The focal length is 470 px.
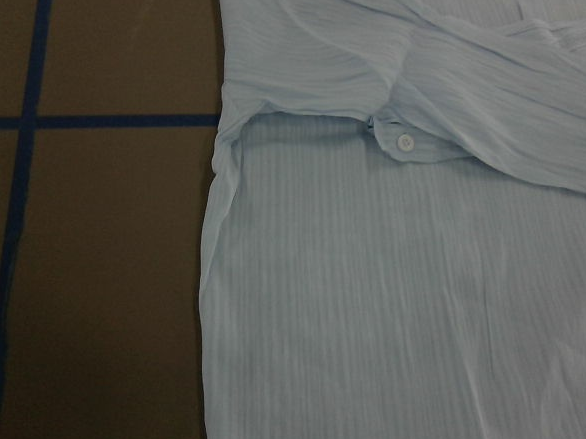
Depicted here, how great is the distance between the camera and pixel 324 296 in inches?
10.92

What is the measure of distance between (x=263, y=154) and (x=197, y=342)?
12.5 cm

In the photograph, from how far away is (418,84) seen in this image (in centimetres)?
34.5

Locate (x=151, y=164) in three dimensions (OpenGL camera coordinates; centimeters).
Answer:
(-9.0, 3.5, -29.9)

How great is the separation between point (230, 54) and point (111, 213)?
0.469 ft

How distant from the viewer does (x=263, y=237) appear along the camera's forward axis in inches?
11.30

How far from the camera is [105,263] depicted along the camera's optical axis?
0.892ft

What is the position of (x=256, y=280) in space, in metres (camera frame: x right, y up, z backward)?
(-0.022, -0.036, -0.277)

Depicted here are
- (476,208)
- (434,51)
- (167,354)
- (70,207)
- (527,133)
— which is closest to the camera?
(167,354)

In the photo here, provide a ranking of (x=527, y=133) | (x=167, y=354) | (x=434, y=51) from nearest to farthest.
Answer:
(x=167, y=354), (x=527, y=133), (x=434, y=51)

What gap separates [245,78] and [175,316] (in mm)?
172

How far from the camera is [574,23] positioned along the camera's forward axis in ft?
1.289

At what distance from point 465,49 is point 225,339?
0.288m

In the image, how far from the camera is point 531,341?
280 mm

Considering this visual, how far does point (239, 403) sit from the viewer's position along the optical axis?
250mm

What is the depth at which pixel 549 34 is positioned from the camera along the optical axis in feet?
1.258

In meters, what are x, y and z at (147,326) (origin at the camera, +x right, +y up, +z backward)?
(-0.081, -0.060, -0.261)

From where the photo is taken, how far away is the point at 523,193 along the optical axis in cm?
32.0

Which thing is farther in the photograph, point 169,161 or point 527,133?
point 527,133

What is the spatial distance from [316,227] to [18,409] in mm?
187

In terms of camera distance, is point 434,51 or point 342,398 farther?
point 434,51

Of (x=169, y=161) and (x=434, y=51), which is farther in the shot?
(x=434, y=51)

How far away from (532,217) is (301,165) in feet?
0.527
